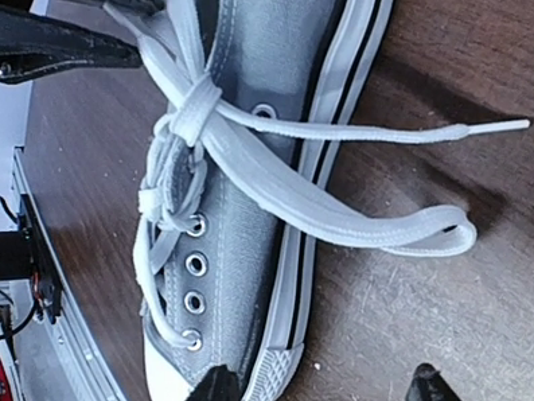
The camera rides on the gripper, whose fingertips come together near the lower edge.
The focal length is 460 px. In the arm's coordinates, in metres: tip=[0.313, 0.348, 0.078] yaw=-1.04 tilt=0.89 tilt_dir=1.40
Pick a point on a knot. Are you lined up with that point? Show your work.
Knot: pixel (201, 101)
Where the gripper would land if lowered vertically: (453, 322)
Offset right in the image: about -0.042 m
Offset up in the image: about 0.070 m
Image right, in the arm's axes = (cos(yaw), sin(yaw)) = (cos(-1.04), sin(-1.04)) = (0.506, -0.862)
Image up, in the arm's axes = (-sin(yaw), cos(yaw)) = (0.862, 0.506)
Move = offset right * image right + offset up * image up = -0.042 * (0.506, -0.862) + 0.070 * (0.862, 0.506) = (0.039, 0.072) m
New position = tip + move = (0.313, 0.348) + (0.039, 0.072) = (0.352, 0.420) m
Length of the move = sqrt(0.039^2 + 0.072^2) = 0.082 m
Lined up (within 0.02 m)? 0.082 >= 0.02, so no
